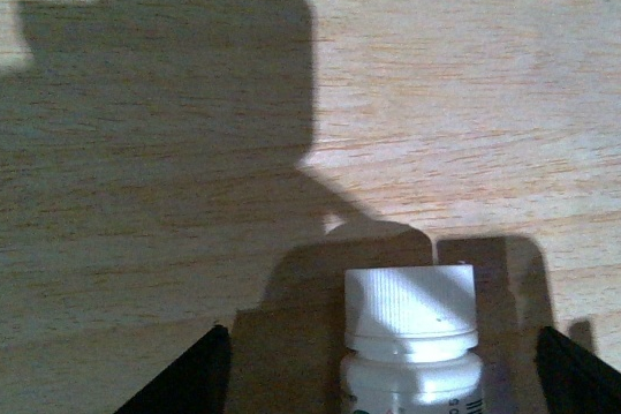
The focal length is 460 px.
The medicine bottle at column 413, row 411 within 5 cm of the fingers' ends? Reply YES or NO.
YES

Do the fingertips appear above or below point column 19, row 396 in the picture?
above

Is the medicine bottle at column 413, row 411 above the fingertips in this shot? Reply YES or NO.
NO

